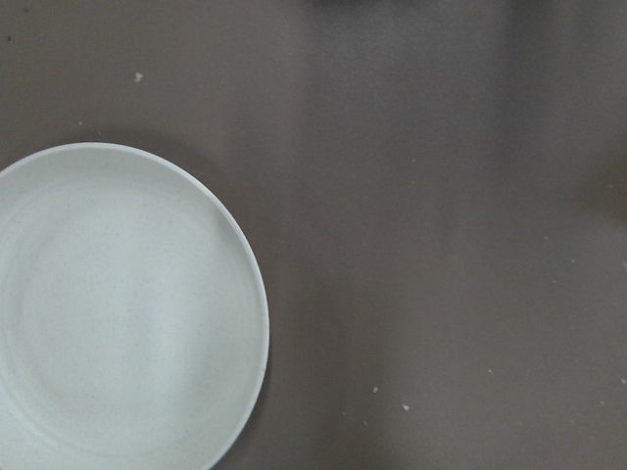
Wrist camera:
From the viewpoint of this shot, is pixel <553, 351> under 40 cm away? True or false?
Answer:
true
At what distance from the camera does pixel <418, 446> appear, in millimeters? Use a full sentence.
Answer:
Pixel <418, 446> has a depth from the camera of 259 mm.
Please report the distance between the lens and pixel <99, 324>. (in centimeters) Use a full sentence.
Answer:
From where the picture was taken, pixel <99, 324> is about 27.2 cm away.
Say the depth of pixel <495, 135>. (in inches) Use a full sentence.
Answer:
Measured from the camera, pixel <495, 135> is 9.9 in away.
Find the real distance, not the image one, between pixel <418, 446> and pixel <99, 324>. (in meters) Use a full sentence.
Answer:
The distance of pixel <418, 446> from pixel <99, 324> is about 0.201 m.
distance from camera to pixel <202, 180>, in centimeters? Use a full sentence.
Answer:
The range from the camera to pixel <202, 180> is 26.9 cm.
